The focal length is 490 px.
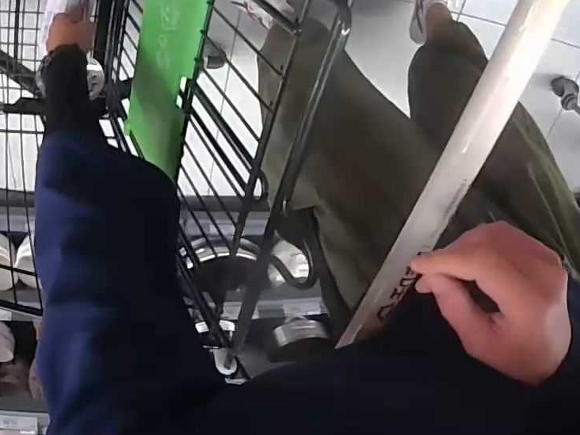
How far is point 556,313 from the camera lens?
24.1 centimetres

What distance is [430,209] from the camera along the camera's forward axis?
31.7 cm

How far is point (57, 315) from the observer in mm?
292

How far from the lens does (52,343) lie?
0.943 feet

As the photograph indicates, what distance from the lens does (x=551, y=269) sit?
9.66 inches

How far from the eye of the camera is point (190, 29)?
420 mm

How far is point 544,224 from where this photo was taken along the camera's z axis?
542 millimetres

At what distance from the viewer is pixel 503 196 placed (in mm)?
560

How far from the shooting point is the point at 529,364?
261 mm
